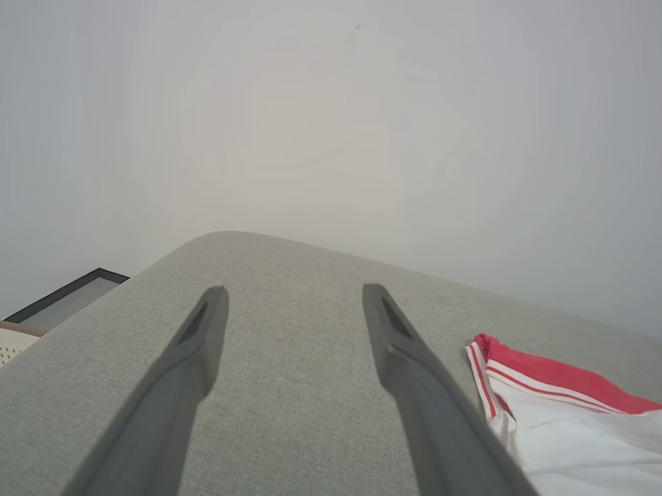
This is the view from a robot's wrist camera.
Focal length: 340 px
The estimated depth of the surface at 430,18 from the camera is 59 centimeters.
Along the camera's viewing axis, the garment located at 583,428 is 26 centimeters out.
Of the surface at 134,201 and the surface at 605,145, the more distant from the viewpoint is the surface at 134,201.
Between the surface at 193,397 and the surface at 620,130, the lens is nearest to the surface at 193,397.
